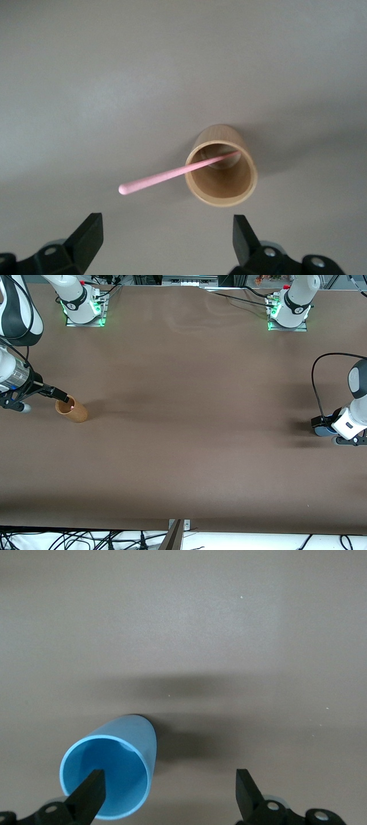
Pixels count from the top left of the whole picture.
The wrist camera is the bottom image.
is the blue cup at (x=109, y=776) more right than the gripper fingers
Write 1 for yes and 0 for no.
0

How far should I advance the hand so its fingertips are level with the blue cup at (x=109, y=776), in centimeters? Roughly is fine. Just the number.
7

